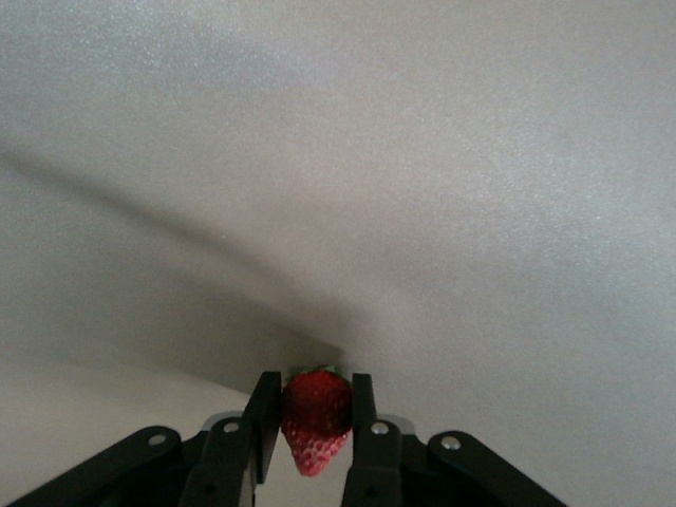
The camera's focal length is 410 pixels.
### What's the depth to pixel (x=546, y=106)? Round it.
14 centimetres

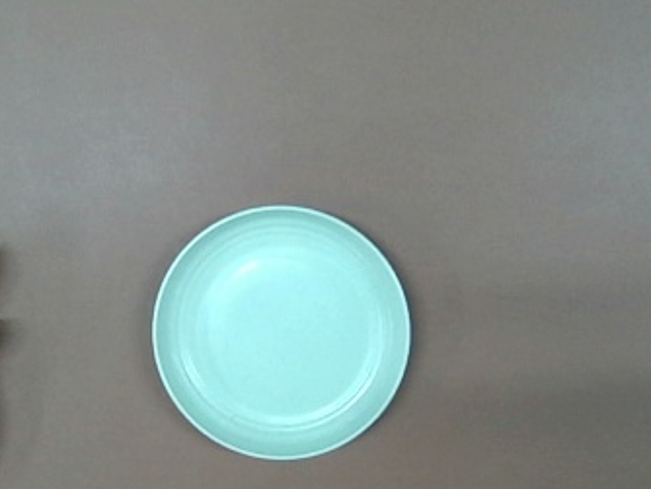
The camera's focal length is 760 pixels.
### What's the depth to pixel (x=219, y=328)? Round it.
60 centimetres

